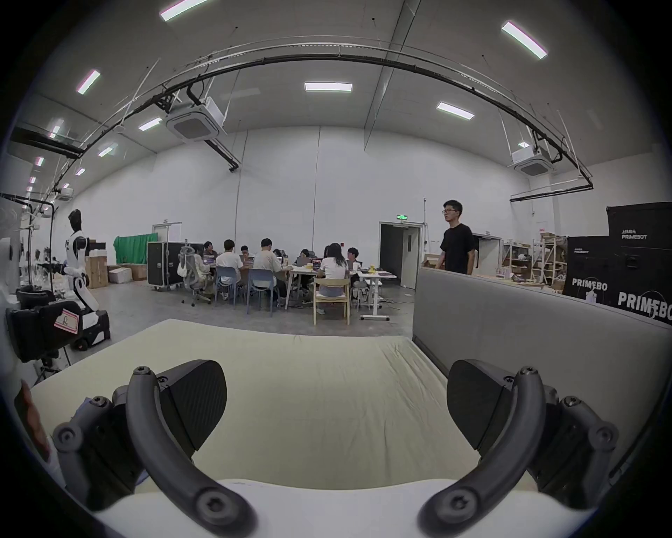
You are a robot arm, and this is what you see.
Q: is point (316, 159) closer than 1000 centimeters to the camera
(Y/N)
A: Y.
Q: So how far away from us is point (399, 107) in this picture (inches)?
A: 173.9
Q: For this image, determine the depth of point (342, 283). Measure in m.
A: 2.848
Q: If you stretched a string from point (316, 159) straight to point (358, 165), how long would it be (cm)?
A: 138.7
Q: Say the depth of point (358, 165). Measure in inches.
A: 233.8
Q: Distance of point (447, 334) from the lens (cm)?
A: 86.3
